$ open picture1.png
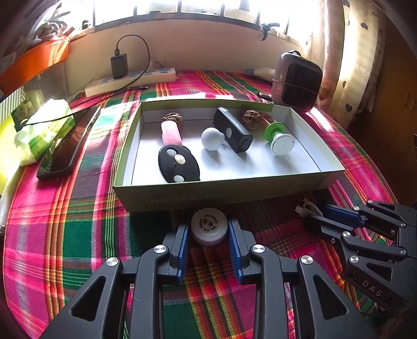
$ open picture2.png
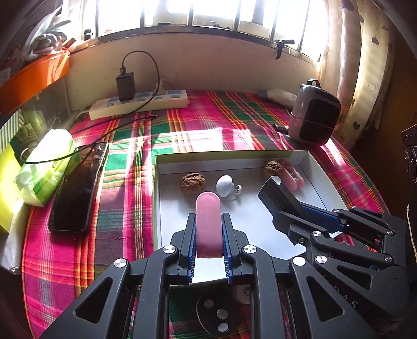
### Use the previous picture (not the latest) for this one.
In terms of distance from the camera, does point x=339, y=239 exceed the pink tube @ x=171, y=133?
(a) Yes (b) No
b

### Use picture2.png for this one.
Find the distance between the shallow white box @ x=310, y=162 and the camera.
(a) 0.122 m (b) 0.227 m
b

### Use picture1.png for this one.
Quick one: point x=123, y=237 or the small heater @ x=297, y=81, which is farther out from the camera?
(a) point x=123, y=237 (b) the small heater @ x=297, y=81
b

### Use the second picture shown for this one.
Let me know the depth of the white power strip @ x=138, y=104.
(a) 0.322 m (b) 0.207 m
a

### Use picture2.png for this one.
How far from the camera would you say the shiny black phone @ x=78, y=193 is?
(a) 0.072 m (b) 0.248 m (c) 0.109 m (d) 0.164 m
d

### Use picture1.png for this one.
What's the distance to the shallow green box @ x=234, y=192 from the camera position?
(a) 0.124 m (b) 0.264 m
a

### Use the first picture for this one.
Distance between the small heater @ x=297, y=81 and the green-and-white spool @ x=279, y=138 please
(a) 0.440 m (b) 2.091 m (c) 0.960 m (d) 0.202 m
d

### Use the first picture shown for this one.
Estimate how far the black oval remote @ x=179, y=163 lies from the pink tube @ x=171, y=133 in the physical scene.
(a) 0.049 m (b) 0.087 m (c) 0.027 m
a

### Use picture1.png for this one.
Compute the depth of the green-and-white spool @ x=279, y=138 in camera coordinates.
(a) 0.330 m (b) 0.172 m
b

